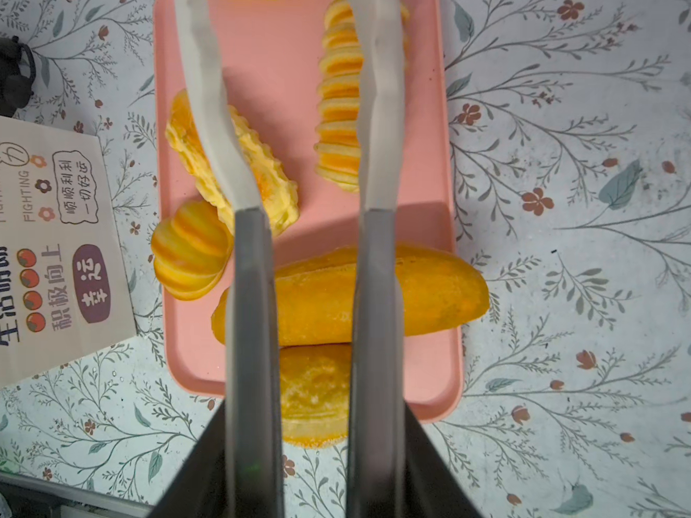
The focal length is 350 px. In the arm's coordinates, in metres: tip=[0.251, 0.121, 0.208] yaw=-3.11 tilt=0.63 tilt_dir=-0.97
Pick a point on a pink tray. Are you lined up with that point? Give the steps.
Pink tray: at (268, 33)
Where the gripper would land, going straight down: (311, 407)
Gap right in the image ≈ -0.115 m
Gap up in the image ≈ 0.211 m
Image right, in the arm's axes = (cos(yaw), sin(yaw)) = (cos(-3.11), sin(-3.11)) = (-1.000, -0.032)
Image up, in the arm's axes = (-sin(yaw), cos(yaw)) = (0.032, -1.000)
Move = gap right * image right + gap up * image up = -0.115 * (-1.000, -0.032) + 0.211 * (0.032, -1.000) = (0.122, -0.207) m
Target = tip + move = (0.251, 0.121) + (0.122, -0.207) = (0.373, -0.086) m
Length of the move = sqrt(0.122^2 + (-0.207)^2) = 0.240 m
Lined up (within 0.02 m)? 0.240 >= 0.02, so no
